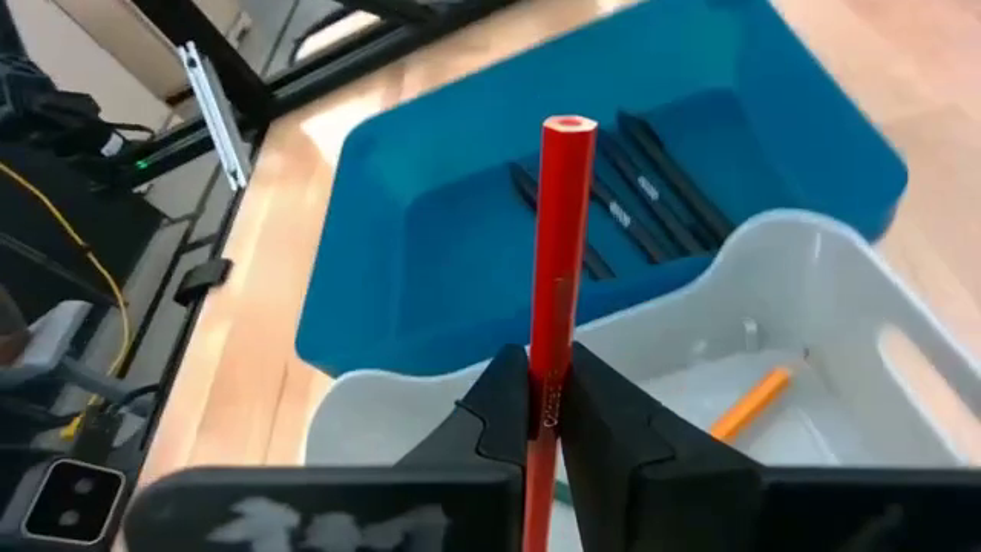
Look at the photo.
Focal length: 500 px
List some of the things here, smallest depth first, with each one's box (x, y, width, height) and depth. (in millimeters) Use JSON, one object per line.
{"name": "white plastic bin", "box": [307, 210, 674, 256], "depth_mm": 167}
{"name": "orange pencil", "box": [710, 366, 81, 76], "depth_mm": 189}
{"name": "black pen", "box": [590, 175, 78, 89], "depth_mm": 265}
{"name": "black pen", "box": [618, 112, 116, 130], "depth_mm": 307}
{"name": "black pen", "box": [599, 130, 105, 123], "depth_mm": 308}
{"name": "black pen", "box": [509, 163, 106, 118], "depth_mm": 320}
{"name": "blue plastic bin", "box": [297, 0, 609, 376], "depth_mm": 325}

